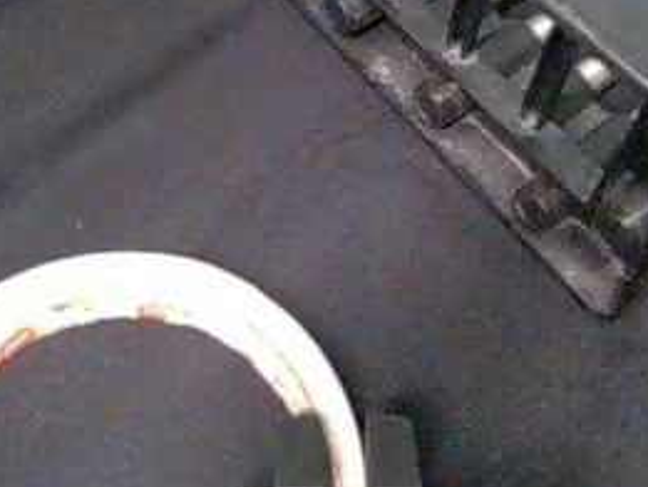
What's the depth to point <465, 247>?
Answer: 0.211 m
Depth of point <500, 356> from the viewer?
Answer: 0.200 m
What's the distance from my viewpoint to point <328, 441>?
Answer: 0.184 m
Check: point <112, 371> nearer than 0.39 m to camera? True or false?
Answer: True
